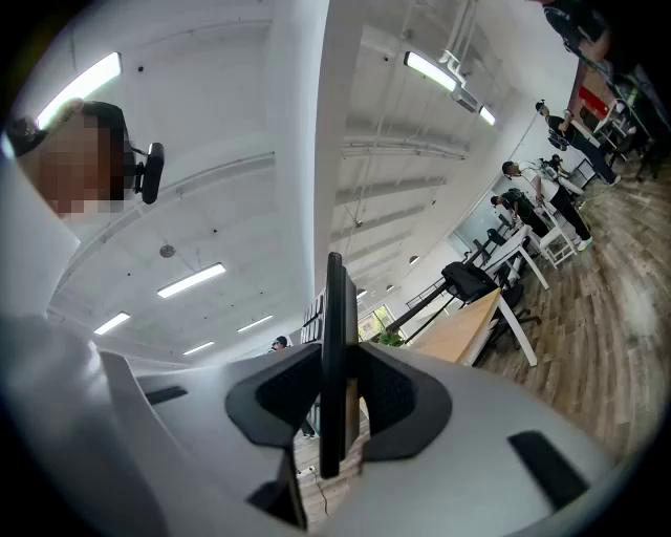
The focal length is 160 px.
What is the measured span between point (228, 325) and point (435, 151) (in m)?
8.927

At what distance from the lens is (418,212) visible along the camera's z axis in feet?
20.738

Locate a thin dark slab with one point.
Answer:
(336,357)

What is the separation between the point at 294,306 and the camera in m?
6.276

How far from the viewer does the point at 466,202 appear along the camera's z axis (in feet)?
16.561

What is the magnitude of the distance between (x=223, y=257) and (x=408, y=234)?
7786mm

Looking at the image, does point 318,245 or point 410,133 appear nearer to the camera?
point 318,245

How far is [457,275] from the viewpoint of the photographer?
6.035 feet

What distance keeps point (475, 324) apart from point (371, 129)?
10.033ft

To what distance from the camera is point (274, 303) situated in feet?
19.583

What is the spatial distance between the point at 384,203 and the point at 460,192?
3504mm

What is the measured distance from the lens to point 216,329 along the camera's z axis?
5006 millimetres

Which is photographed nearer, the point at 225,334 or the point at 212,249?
the point at 212,249

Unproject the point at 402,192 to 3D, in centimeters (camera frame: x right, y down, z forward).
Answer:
(186.1, -215.9, 427.9)

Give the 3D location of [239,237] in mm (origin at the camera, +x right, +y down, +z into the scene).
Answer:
(-2045, -568, 2913)

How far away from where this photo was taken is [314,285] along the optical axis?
2.806 m

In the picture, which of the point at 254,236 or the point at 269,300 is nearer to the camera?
the point at 254,236

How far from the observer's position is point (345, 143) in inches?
85.62
